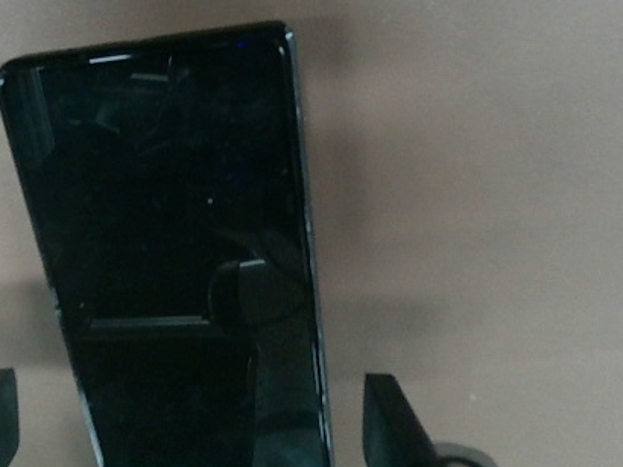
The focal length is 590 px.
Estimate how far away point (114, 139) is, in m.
0.136
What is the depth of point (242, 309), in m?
0.151
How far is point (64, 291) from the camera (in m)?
0.152
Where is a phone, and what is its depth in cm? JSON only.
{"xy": [158, 151], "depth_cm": 13.6}
